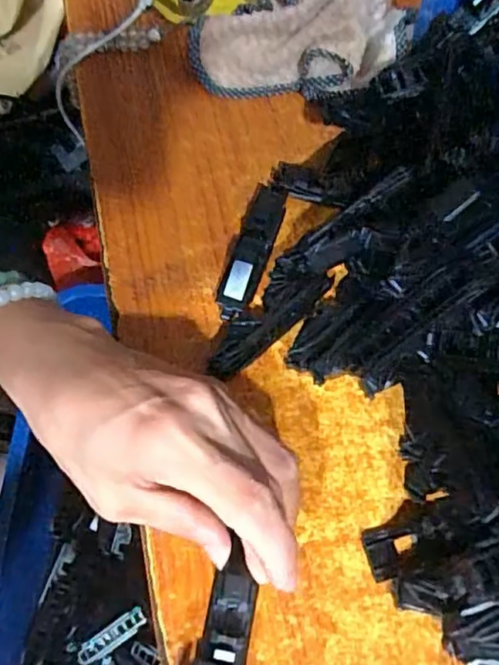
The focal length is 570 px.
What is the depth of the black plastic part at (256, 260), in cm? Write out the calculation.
Edge pixels: (275, 186), (224, 318)
Physical size ≈ 7.8 cm
Size in pixels = √((275 - 224)² + (318 - 186)²) = 142 px
Distance = focal length · physical size / size in pixels = 570 · 7.8 / 142 = 31.3 cm
